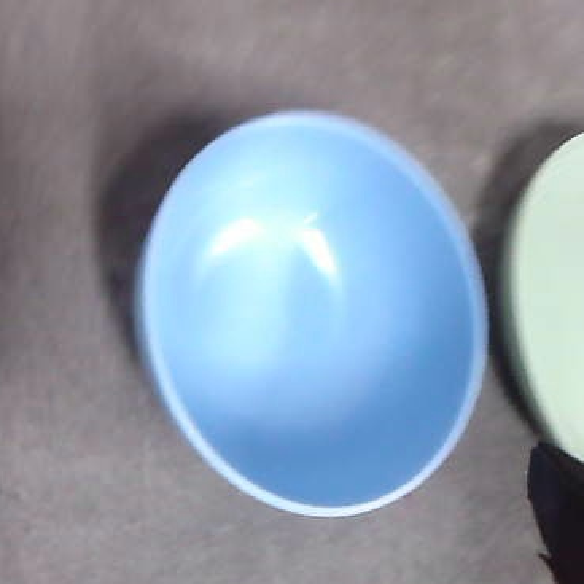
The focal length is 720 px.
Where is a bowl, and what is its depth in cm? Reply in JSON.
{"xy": [311, 307], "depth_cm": 29.6}
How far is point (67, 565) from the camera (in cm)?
24.2
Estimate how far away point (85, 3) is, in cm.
27.7
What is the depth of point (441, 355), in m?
0.286
